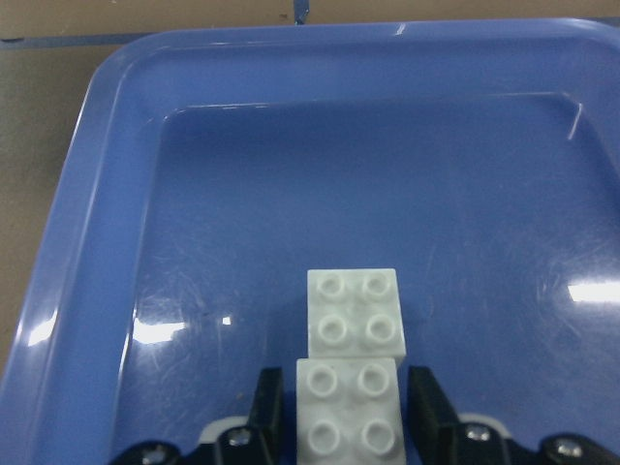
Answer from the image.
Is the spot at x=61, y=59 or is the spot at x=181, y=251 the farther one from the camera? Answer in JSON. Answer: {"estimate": "spot at x=61, y=59"}
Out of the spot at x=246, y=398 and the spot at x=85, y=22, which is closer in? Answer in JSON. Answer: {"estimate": "spot at x=246, y=398"}
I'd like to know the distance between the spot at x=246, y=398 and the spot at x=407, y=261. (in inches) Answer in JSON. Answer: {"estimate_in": 3.3}
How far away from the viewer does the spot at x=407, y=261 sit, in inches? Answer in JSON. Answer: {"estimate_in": 7.4}
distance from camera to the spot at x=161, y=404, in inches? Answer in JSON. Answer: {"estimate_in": 6.2}
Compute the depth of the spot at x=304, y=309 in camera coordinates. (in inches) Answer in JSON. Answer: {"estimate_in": 7.0}
